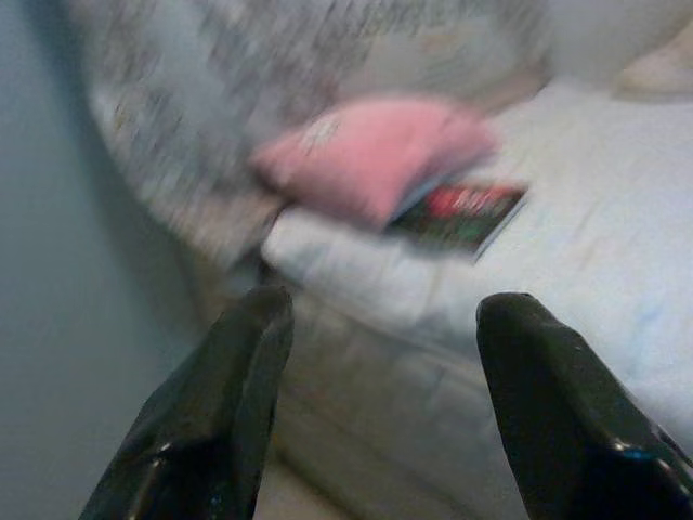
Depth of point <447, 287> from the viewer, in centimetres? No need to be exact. 52
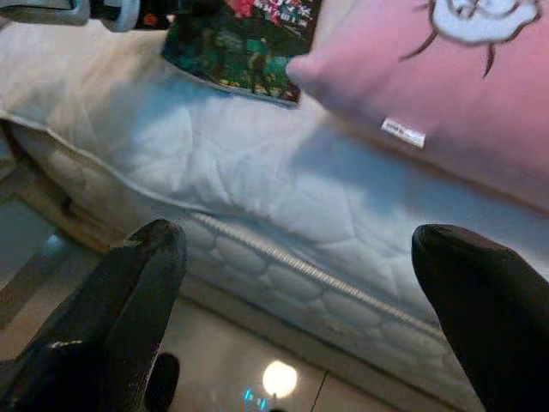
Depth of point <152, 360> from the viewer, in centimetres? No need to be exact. 8
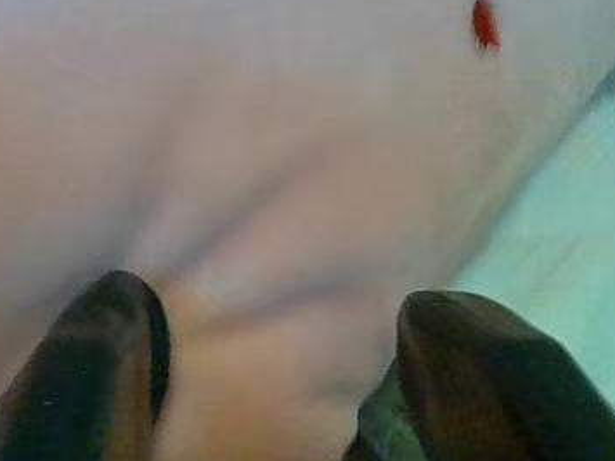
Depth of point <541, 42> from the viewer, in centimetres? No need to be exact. 17
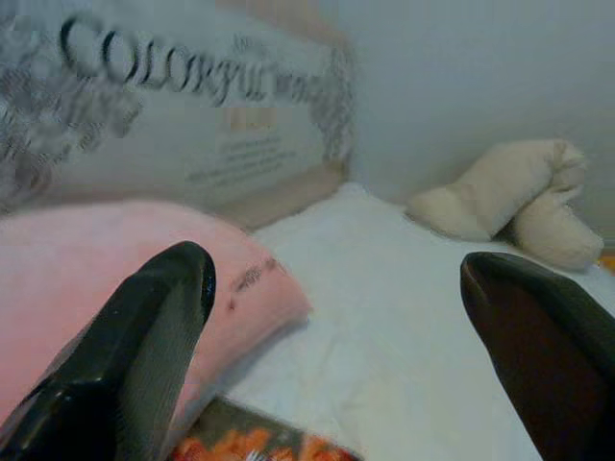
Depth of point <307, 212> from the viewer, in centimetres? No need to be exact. 94
